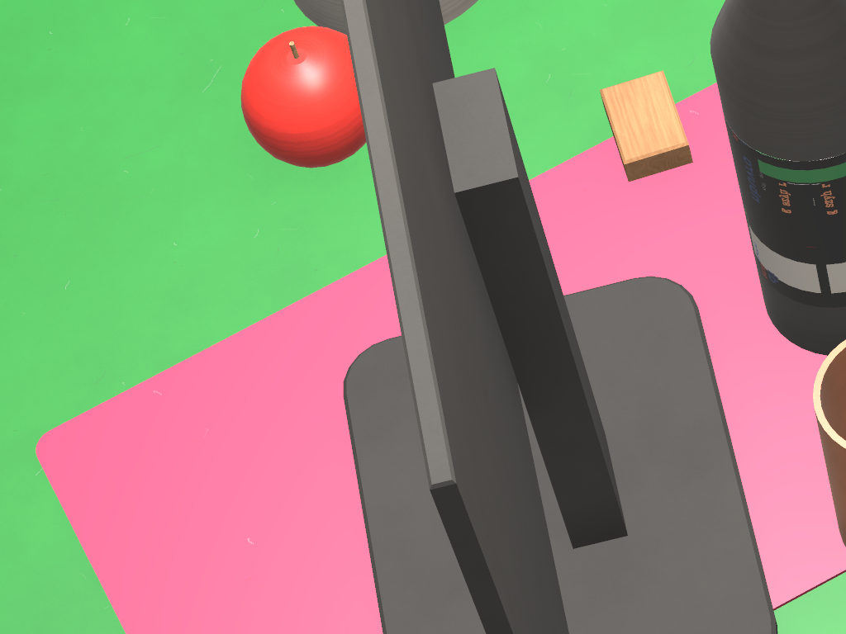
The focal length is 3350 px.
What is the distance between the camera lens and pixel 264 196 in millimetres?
1649

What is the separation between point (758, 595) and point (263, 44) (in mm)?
384

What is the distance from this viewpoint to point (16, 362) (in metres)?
1.622

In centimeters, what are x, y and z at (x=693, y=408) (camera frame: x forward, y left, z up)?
(151.4, -12.2, -4.1)

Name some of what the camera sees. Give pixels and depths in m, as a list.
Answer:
- block (646, 125): 1.601 m

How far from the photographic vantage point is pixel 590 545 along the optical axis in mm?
1485

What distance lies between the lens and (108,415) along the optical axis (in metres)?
1.591

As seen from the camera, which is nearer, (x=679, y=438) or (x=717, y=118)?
(x=679, y=438)

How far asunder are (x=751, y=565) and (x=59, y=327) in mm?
376

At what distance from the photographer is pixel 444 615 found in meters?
1.480

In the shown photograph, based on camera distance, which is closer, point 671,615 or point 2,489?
point 671,615

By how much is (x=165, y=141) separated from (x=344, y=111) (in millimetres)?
118

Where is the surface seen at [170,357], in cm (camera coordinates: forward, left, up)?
(160.5, 12.1, -2.0)

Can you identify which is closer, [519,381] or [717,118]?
[519,381]

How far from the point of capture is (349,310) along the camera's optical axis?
1.597m

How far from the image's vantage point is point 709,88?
1.627 metres

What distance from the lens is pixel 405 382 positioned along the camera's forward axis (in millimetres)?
1554

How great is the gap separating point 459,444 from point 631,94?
62.1cm
